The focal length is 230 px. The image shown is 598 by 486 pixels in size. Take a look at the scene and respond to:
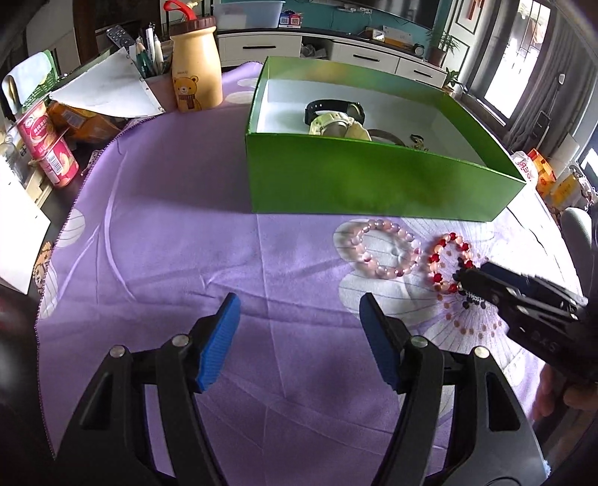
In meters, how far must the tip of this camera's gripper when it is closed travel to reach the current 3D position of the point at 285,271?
0.028

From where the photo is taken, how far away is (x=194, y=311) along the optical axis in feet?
0.434

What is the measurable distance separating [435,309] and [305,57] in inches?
74.48

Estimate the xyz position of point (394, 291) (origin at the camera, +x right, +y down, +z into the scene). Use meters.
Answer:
(0.069, 0.040, 0.155)

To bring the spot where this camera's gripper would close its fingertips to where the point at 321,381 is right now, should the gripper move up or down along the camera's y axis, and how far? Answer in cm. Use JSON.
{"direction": "down", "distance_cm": 5.2}

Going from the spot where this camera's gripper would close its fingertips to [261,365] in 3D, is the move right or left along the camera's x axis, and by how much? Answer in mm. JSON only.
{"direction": "left", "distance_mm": 22}

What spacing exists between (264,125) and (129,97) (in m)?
0.191

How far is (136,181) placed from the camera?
185mm

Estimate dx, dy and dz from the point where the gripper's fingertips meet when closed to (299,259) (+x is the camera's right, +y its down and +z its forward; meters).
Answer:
(0.001, -0.019, 0.031)

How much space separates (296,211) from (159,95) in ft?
0.890

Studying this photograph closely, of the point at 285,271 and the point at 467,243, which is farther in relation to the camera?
the point at 467,243

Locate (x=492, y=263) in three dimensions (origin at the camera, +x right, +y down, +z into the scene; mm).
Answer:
(177, 24, 154)

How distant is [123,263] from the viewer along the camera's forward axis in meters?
0.141

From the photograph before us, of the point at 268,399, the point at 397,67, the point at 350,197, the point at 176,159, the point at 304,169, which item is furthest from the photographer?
the point at 397,67

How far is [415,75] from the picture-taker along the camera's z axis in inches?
58.78

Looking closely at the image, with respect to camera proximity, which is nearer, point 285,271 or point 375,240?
point 285,271

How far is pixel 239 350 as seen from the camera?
124mm

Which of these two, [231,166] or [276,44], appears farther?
[276,44]

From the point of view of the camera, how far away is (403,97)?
27.1cm

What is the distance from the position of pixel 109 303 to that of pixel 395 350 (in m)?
0.184

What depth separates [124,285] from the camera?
13.2 cm

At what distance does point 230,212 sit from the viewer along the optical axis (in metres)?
0.177

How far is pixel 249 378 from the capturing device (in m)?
0.115

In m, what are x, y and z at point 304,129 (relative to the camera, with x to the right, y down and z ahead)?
(0.006, -0.126, 0.250)

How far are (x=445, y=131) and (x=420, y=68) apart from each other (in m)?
1.965

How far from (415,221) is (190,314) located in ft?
0.654

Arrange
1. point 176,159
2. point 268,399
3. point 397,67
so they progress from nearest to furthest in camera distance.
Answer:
point 268,399 → point 176,159 → point 397,67
